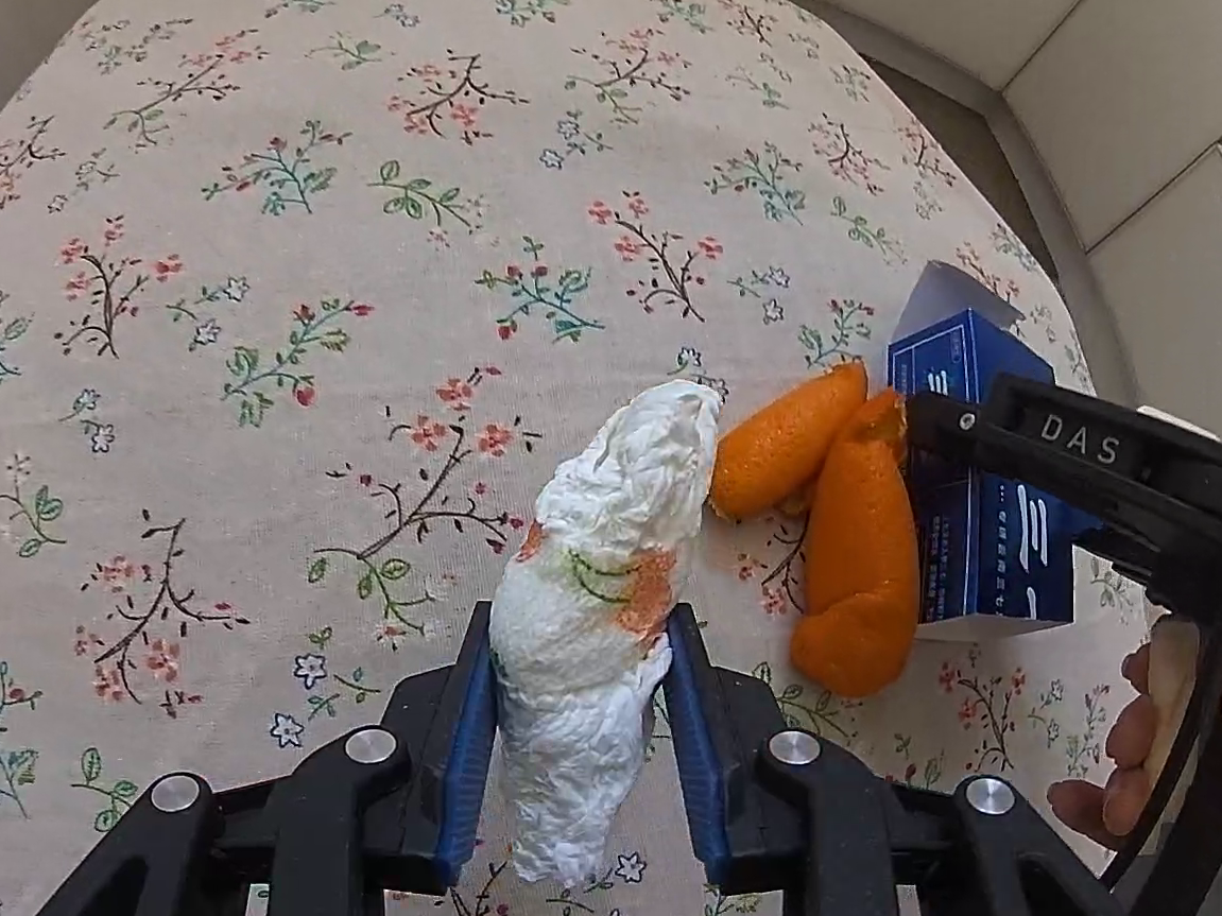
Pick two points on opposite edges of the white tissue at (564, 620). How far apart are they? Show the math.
Physical size: about 3.0 cm
Edge pixels: (492, 604), (668, 644)
Size in the image = sqrt((668 - 492)^2 + (644 - 604)^2) = 180 px
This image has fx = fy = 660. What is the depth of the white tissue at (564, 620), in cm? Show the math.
Distance = focal length * physical size / size in the image = 660 * 3.0 / 180 = 11.0 cm
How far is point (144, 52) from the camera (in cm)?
21.6
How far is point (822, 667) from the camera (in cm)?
18.2
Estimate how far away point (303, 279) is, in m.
0.20
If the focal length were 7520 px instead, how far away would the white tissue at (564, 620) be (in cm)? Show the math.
Distance = focal length * physical size / size in the image = 7520 * 3.0 / 180 = 125.3 cm
